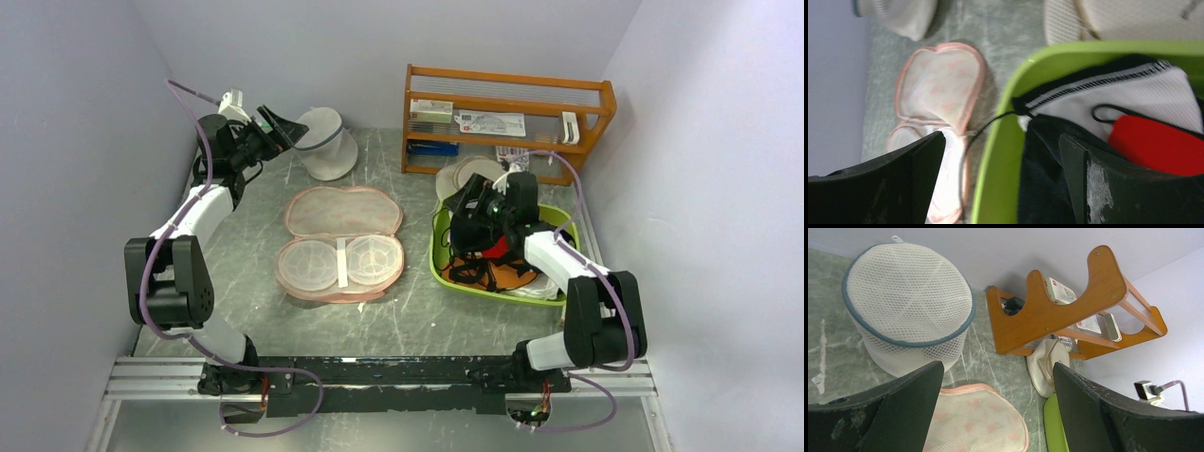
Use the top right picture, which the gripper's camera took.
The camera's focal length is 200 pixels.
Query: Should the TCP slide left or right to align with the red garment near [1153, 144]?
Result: right
